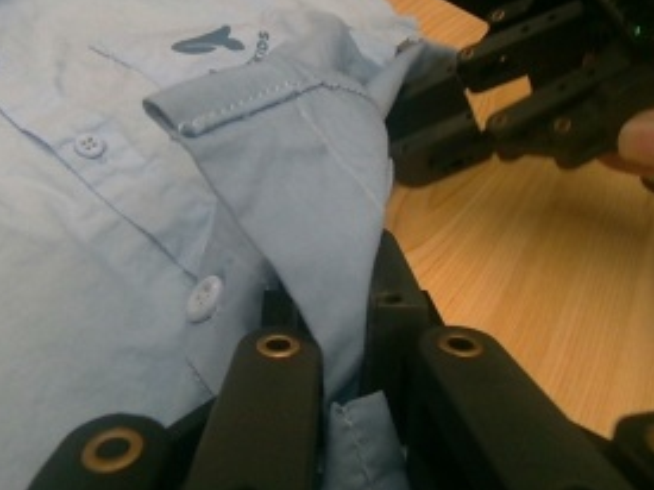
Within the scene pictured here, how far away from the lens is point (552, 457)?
0.05 metres

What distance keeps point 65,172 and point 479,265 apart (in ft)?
0.59

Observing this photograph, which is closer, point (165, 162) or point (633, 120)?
point (633, 120)

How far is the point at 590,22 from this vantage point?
20.3cm

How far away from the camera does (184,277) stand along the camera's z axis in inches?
7.08

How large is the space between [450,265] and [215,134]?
15.5cm

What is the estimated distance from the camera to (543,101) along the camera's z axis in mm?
190

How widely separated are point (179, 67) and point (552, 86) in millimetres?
164

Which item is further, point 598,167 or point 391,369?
point 598,167

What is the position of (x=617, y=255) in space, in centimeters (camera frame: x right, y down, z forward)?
(14.3, 0.5, 26.7)

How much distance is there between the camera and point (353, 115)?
123 millimetres

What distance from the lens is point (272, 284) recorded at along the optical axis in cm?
10.1

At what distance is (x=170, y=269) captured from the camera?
0.590 feet

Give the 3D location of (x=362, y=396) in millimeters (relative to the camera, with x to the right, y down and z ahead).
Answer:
(5, 24, 82)

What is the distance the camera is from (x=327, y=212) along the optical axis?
10.0 cm

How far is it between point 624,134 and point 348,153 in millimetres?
124

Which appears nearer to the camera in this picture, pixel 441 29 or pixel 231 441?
pixel 231 441

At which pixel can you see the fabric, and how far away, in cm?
[305,186], 10.3 cm
